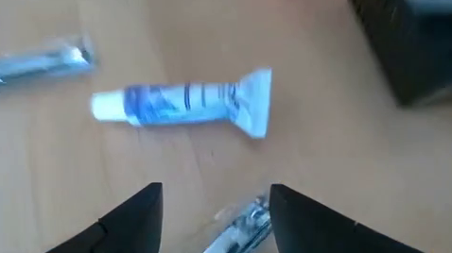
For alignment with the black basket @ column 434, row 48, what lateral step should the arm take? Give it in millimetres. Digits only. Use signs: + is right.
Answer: 92
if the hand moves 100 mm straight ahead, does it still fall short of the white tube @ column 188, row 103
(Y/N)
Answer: N
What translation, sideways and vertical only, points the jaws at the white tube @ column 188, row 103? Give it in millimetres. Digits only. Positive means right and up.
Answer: -12, 20
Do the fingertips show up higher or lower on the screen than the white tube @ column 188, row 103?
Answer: lower
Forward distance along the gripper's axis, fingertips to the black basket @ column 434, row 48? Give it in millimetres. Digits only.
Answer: 38
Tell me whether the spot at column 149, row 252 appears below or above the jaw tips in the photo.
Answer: below
